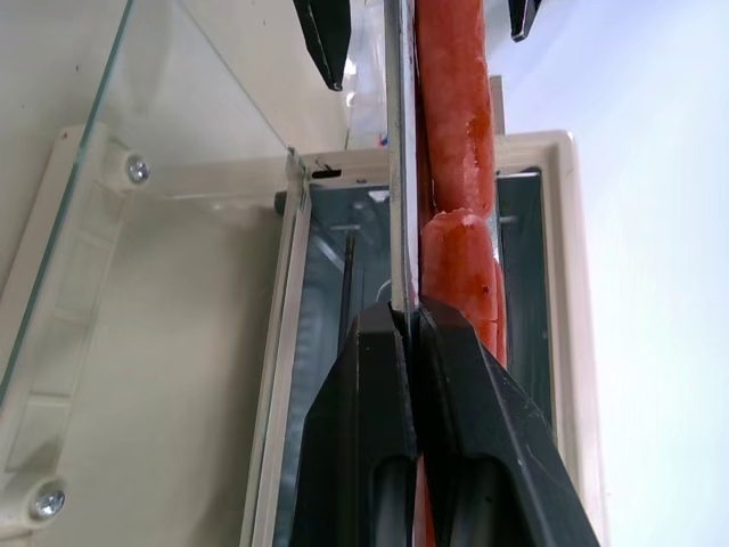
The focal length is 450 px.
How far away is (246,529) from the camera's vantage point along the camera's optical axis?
0.802ft

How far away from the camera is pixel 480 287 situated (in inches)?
4.09

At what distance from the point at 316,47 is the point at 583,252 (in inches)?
6.87

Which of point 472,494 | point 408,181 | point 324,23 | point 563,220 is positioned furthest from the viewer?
point 563,220

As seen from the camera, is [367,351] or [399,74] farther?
[399,74]

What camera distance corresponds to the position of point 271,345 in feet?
0.900

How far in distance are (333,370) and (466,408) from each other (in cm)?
2.2

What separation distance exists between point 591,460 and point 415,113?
0.187 meters

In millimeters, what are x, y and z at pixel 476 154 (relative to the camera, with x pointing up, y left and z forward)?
(30, -30, 114)

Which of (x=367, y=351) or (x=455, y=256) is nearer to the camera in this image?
(x=367, y=351)

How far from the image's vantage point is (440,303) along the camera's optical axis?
0.090 meters

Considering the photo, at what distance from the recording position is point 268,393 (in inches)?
10.47

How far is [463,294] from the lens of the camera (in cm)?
10.2

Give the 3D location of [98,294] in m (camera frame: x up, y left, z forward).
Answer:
(-0.009, 0.110, 0.189)

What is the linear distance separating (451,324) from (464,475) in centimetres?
2.6

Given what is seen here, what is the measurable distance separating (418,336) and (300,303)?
223mm

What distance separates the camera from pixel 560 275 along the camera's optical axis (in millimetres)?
234

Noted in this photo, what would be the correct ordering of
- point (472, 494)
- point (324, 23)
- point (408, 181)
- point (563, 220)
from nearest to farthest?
point (472, 494), point (408, 181), point (324, 23), point (563, 220)

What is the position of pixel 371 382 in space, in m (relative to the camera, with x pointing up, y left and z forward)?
(-0.016, -0.002, 0.065)

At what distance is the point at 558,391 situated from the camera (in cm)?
22.5

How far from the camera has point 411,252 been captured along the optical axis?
0.095 meters

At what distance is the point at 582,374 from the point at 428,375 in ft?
0.599

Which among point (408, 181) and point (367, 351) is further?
point (408, 181)
